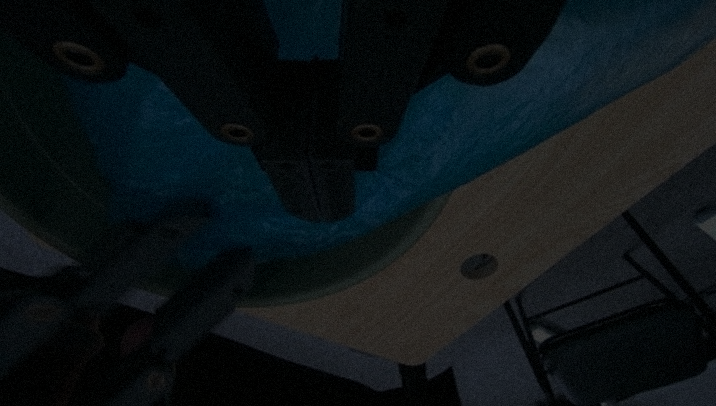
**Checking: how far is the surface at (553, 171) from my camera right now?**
About 0.398 m

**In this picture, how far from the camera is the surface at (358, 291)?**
About 0.514 m

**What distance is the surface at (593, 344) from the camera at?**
About 0.929 m

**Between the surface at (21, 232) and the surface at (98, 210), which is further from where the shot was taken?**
The surface at (21, 232)

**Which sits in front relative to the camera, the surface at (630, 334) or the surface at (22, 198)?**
The surface at (22, 198)

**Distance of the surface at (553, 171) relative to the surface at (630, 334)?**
About 0.772 m

